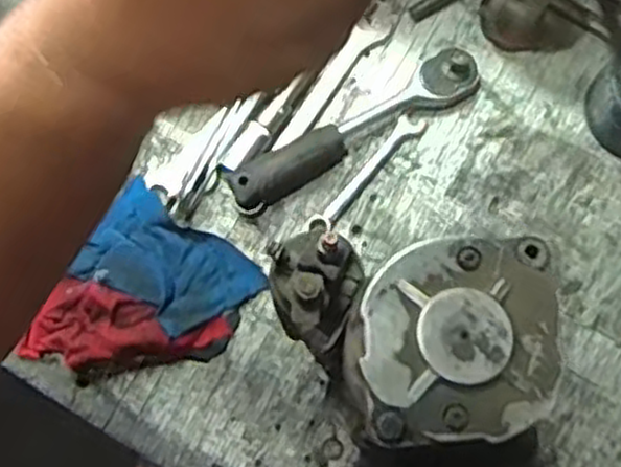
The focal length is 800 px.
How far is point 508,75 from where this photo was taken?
0.736m

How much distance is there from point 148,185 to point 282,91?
5.75 inches

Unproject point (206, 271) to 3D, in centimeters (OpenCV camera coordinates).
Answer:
(-8.8, 3.2, 67.2)

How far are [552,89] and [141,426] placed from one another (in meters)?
0.466

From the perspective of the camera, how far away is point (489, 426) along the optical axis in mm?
330

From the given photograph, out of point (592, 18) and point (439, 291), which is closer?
point (439, 291)

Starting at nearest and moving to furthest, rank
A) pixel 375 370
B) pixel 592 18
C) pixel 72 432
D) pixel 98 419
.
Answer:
pixel 375 370
pixel 98 419
pixel 592 18
pixel 72 432

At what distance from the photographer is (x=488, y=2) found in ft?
2.335

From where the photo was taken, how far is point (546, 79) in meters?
0.736

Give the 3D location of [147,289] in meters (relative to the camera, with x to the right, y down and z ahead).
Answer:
(-0.136, 0.047, 0.664)

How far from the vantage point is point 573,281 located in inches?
27.22

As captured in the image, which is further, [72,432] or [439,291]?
[72,432]

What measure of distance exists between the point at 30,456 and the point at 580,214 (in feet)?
3.299

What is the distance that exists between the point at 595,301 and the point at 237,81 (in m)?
0.566

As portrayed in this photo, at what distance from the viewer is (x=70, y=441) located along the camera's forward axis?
1.366 m

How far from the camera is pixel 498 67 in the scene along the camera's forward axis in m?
0.738

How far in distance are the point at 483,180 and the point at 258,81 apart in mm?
544

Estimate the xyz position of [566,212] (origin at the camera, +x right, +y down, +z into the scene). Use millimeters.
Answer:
(221, -19, 708)

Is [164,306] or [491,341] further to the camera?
[164,306]

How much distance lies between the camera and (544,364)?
13.23 inches

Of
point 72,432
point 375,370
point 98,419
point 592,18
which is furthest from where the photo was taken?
point 72,432

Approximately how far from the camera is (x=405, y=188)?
28.02 inches

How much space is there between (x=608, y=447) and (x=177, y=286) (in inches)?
14.67
